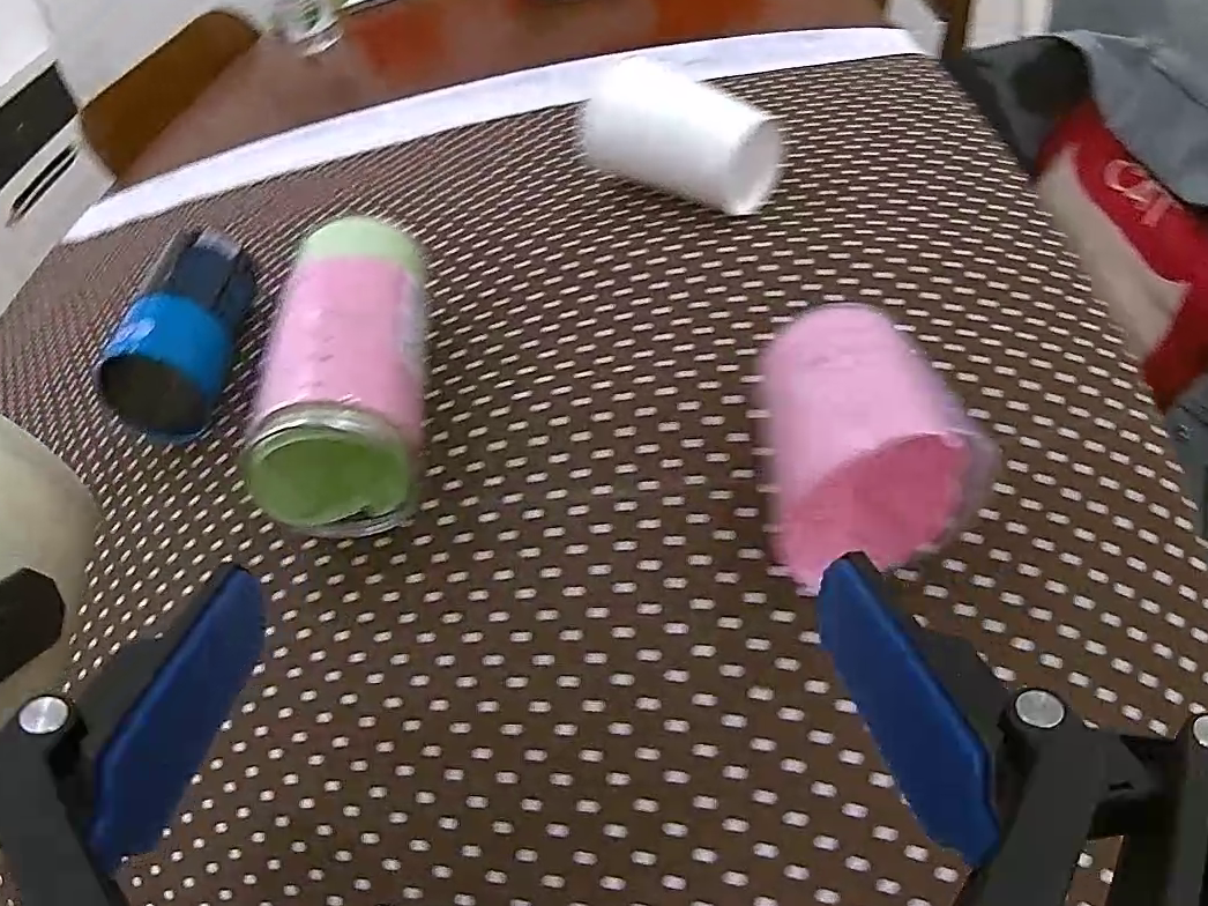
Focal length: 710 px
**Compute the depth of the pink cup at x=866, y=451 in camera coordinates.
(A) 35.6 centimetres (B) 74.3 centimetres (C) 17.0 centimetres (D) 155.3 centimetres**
(C) 17.0 centimetres

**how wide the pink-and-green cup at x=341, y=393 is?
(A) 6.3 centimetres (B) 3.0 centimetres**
(A) 6.3 centimetres

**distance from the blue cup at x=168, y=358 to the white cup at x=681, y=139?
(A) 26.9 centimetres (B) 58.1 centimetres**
(A) 26.9 centimetres

